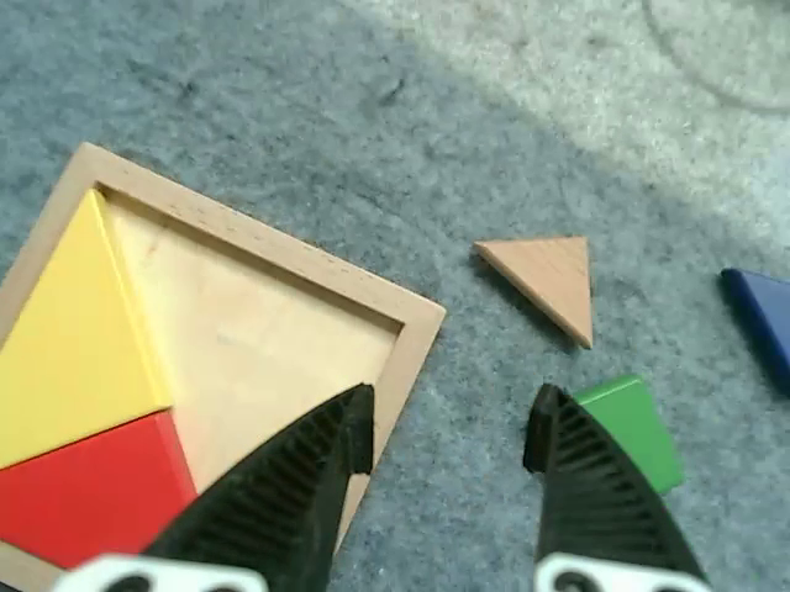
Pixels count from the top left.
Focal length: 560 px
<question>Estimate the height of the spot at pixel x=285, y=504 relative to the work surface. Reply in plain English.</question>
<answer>Its height is 8 cm.</answer>
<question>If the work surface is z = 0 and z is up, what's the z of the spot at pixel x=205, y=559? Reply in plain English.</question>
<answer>It's 9 cm up.</answer>
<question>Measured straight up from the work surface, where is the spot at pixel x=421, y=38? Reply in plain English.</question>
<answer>Its height is 0 cm.</answer>
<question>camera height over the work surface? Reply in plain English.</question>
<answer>The camera is at 18 cm.</answer>
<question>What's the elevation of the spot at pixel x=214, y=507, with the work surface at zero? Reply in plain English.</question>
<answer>Its height is 9 cm.</answer>
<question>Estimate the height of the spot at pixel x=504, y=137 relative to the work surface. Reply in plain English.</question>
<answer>It's 0 cm up.</answer>
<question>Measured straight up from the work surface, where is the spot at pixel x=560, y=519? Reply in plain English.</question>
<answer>Its height is 9 cm.</answer>
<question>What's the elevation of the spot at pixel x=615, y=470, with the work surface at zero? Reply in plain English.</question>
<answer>It's 8 cm up.</answer>
